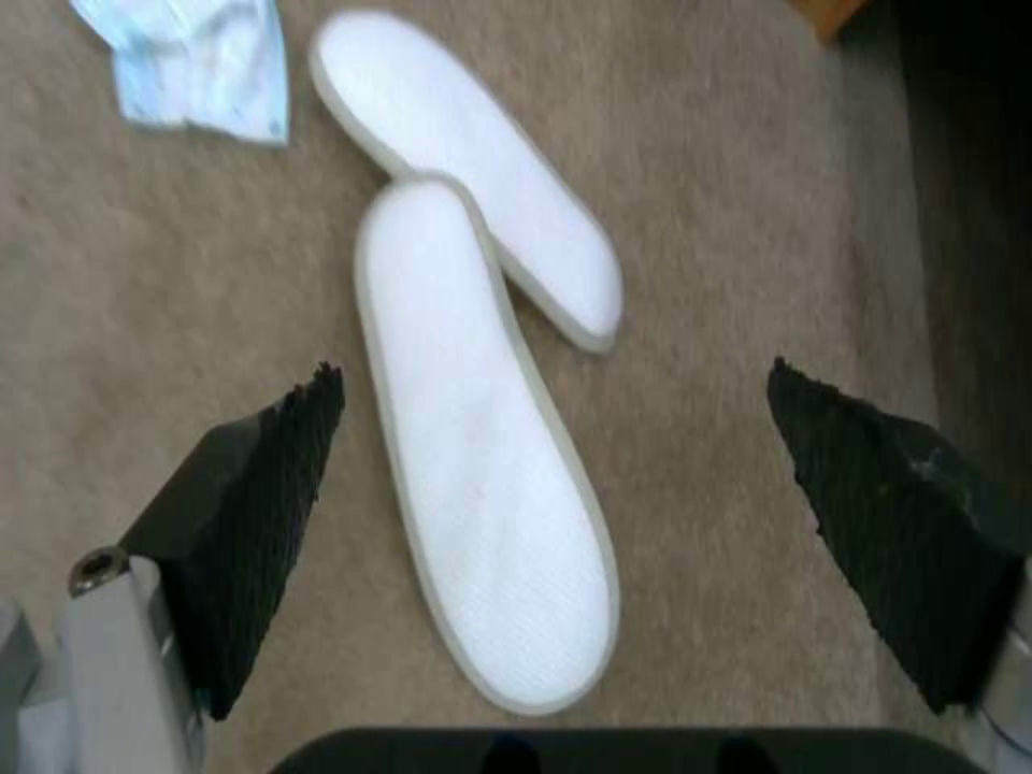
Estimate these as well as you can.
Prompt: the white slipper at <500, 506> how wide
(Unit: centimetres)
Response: 10.1

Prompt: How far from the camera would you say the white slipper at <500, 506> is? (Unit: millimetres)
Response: 296

